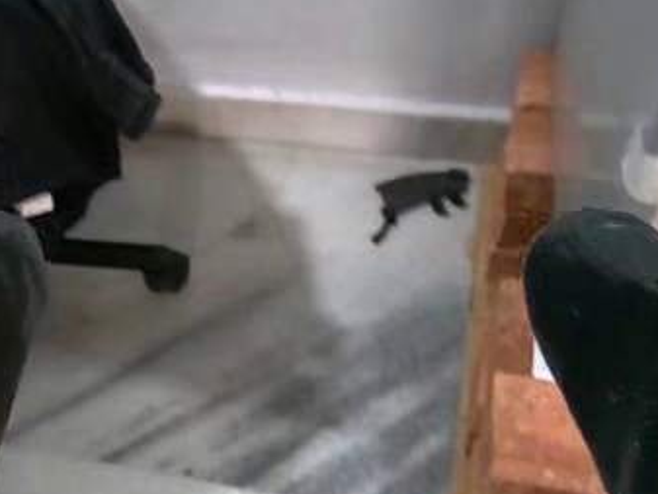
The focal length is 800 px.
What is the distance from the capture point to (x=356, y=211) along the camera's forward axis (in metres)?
1.018

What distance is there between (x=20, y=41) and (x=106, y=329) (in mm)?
480

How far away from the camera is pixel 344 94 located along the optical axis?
1015 mm

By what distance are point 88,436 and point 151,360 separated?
10.8cm

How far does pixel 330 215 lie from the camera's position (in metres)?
1.014

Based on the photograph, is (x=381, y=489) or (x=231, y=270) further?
(x=231, y=270)

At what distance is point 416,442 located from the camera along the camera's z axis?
2.771 ft

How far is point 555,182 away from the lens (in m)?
0.790

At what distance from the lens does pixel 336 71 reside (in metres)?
0.987

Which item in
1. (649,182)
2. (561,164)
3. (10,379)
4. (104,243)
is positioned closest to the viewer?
(10,379)

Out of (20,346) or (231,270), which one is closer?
(20,346)

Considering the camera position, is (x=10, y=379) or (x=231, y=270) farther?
(x=231, y=270)

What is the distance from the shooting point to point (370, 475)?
32.53 inches

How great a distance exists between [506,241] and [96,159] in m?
0.466

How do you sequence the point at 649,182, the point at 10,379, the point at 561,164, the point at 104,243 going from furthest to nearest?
the point at 104,243 → the point at 561,164 → the point at 649,182 → the point at 10,379

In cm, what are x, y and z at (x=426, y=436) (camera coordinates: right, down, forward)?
(9.9, 19.7, 84.7)

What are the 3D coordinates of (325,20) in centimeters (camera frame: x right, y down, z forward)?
(-0.5, -26.6, 92.9)

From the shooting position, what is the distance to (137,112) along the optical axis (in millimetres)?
615

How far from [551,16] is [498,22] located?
0.056 m

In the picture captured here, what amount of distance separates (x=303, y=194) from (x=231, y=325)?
0.696 feet

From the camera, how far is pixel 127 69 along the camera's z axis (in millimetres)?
614

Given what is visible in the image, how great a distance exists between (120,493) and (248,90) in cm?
52.0

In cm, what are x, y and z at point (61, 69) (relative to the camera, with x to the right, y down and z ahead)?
(-19.3, -12.8, 55.1)
